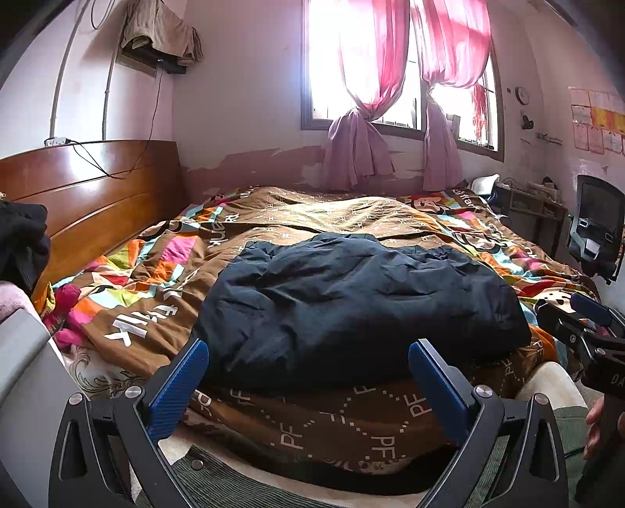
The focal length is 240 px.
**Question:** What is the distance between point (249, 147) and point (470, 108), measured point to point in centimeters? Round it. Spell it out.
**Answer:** one hundred eighty centimetres

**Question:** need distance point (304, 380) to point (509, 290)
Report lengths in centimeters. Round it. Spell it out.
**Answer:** thirty-eight centimetres

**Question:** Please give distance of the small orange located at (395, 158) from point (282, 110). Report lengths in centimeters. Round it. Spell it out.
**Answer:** not found

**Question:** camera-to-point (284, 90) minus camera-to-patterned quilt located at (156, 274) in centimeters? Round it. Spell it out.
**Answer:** sixty-four centimetres

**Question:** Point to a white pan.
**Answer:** white pan not found

